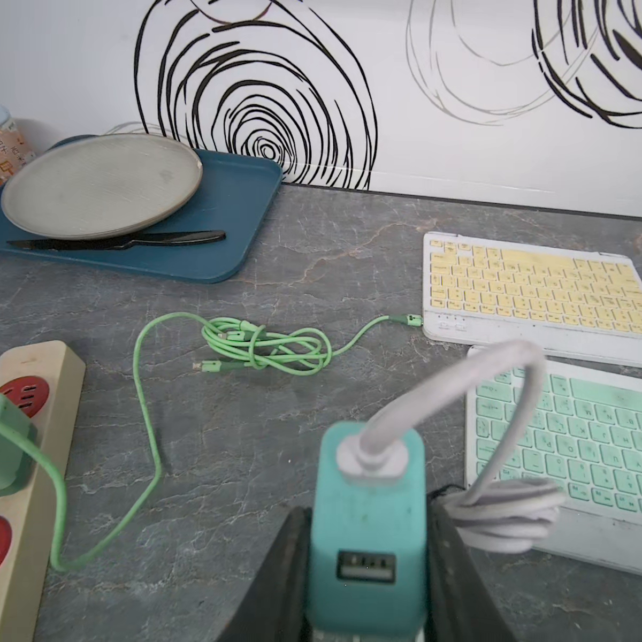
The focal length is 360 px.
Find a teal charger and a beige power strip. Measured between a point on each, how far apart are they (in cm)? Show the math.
Teal charger: pixel (367, 547), depth ≈ 7.6 cm
Beige power strip: pixel (4, 600), depth ≈ 18.6 cm
Offset across the image ≈ 20.9 cm
Depth offset = 18.6 − 7.6 = 11.0 cm
Total distance = √(offset across the image² + depth offset²) = √(20.9² + 11.0²) = 23.6 cm
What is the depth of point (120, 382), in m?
0.294
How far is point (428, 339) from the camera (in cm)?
34.0
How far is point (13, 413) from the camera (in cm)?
20.7
